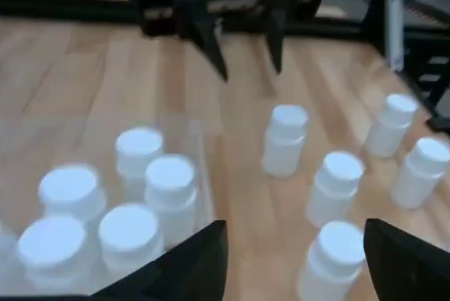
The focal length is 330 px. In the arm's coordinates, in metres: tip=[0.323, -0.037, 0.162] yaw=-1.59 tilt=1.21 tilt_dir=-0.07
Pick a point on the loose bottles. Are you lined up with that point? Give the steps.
Loose bottles: at (331, 261)
Where the gripper would land if it went straight down: below the image
Offset right in the image ≈ 0.044 m
Offset up in the image ≈ 0.060 m
Image right, in the arm's axes = (cos(yaw), sin(yaw)) = (cos(-1.59), sin(-1.59)) = (-0.019, -1.000)
Image up, in the arm's axes = (-sin(yaw), cos(yaw)) = (1.000, -0.019)
Move = offset right × image right + offset up × image up = 0.044 × (-0.019, -1.000) + 0.060 × (1.000, -0.019) = (0.059, -0.045) m
Target = tip + move = (0.323, -0.037) + (0.059, -0.045) = (0.382, -0.082) m
Length of the move = √(0.059² + (-0.045)²) = 0.074 m
Lined up (within 0.02 m)? 0.074 ≥ 0.02, so no
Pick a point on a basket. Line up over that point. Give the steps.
Basket: at (186, 143)
Where the gripper would land if it went straight down: below the image
Offset right in the image ≈ -0.089 m
Offset up in the image ≈ 0.244 m
Image right, in the arm's axes = (cos(yaw), sin(yaw)) = (cos(-1.59), sin(-1.59)) = (-0.019, -1.000)
Image up, in the arm's axes = (-sin(yaw), cos(yaw)) = (1.000, -0.019)
Move = offset right × image right + offset up × image up = -0.089 × (-0.019, -1.000) + 0.244 × (1.000, -0.019) = (0.246, 0.084) m
Target = tip + move = (0.323, -0.037) + (0.246, 0.084) = (0.569, 0.047) m
Length of the move = √(0.246² + 0.084²) = 0.260 m
Lined up before moving (within 0.02 m)? 0.260 ≥ 0.02, so no
